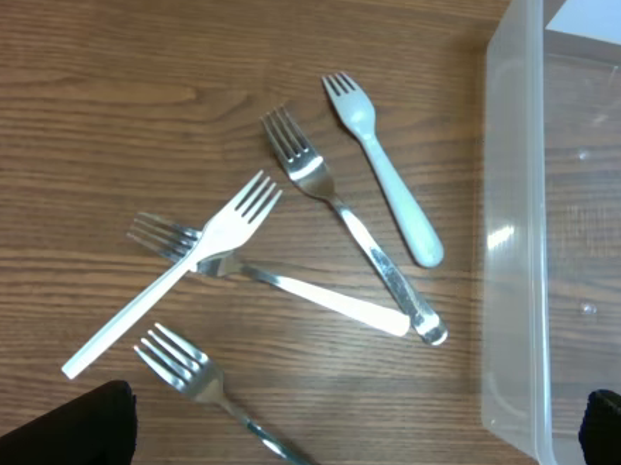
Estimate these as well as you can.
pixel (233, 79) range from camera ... 0.341 m
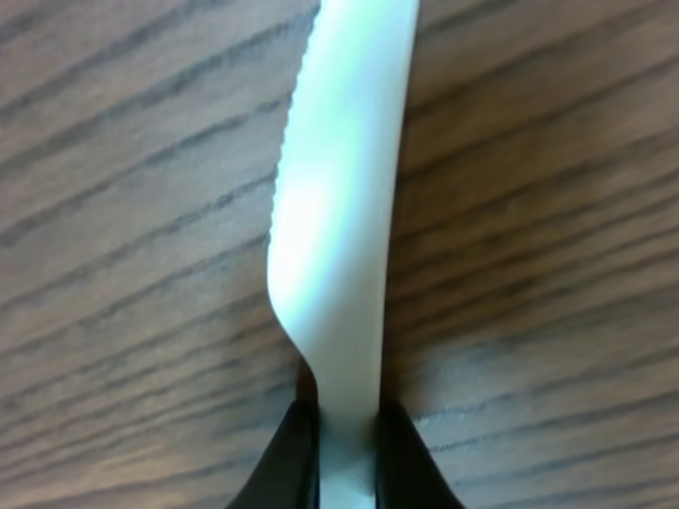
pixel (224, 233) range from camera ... 0.085 m
